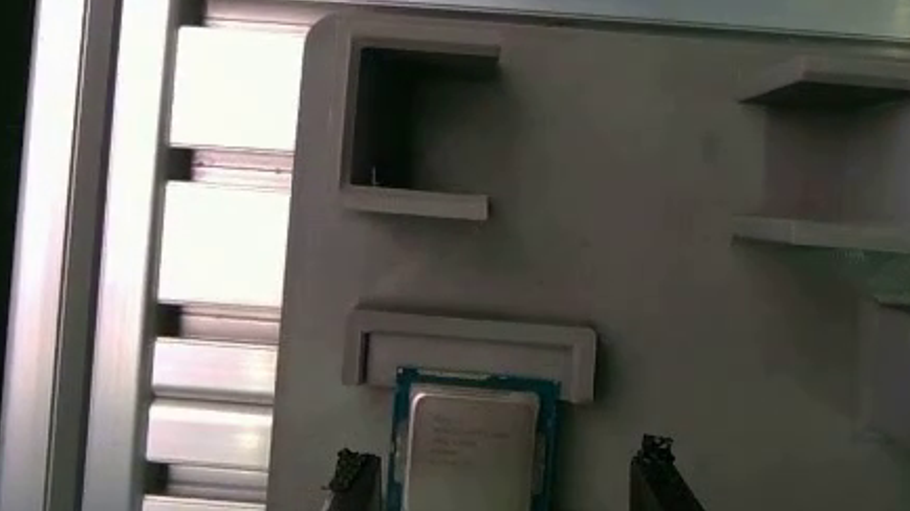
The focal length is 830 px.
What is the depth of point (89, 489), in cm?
21.0
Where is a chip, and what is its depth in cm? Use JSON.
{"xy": [470, 459], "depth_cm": 18.8}
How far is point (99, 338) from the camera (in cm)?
21.1
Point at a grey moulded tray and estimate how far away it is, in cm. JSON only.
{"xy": [862, 135], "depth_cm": 19.3}
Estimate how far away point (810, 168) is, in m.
0.203
